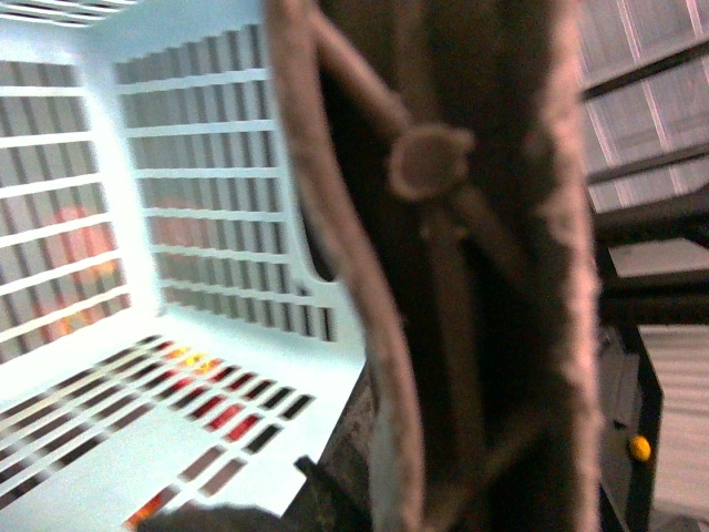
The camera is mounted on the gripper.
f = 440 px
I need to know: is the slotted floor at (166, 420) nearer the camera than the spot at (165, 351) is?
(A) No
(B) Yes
(B)
